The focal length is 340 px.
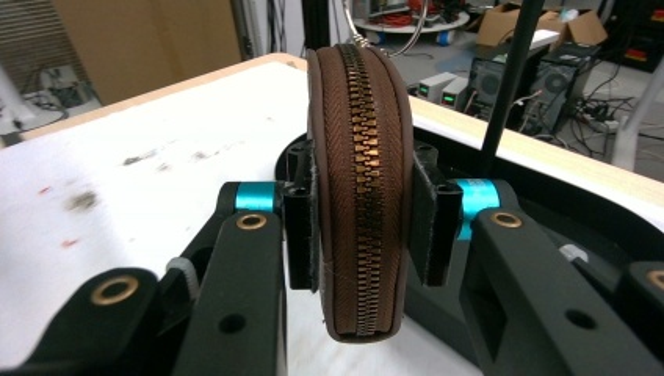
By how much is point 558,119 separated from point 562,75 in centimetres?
18.5

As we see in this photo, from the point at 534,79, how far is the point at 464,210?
162.2 cm

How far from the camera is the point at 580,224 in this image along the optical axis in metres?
0.249

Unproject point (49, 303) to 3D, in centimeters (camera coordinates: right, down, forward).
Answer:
(-18.9, 7.7, 22.7)

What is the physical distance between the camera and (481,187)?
9.0 centimetres

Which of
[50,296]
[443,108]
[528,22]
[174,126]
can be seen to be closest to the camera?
[528,22]

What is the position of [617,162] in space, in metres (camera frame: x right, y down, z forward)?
(1.041, -0.097, 1.222)

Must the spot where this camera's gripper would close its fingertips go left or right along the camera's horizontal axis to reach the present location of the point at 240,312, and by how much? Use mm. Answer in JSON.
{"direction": "left", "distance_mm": 23}

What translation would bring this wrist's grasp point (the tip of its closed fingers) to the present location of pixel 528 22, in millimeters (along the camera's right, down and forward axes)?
(111, -109, 93)

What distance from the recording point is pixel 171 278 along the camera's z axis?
0.068m

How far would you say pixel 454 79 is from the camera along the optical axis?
1689 millimetres

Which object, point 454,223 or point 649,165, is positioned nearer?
point 454,223

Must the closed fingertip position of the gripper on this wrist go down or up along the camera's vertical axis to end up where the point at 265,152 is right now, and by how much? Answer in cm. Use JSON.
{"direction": "up", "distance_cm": 4.6}

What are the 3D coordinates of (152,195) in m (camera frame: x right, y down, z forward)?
(-0.163, 0.006, 0.311)

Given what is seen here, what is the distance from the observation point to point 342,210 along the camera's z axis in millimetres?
94

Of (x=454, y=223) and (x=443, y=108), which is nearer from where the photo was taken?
(x=454, y=223)

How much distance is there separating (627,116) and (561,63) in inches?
18.28

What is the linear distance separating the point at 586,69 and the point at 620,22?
1.008 metres

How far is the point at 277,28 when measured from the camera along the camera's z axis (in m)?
1.121

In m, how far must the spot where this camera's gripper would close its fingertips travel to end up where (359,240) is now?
0.017

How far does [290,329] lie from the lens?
204 mm

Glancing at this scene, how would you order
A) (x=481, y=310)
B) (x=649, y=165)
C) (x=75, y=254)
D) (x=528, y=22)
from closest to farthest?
(x=481, y=310) < (x=528, y=22) < (x=75, y=254) < (x=649, y=165)

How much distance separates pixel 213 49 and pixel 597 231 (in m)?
1.717

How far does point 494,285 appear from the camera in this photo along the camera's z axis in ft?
0.224

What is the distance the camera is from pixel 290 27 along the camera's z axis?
3.852 feet

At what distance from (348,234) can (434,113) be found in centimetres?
37.1

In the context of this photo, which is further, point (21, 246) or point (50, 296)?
point (21, 246)
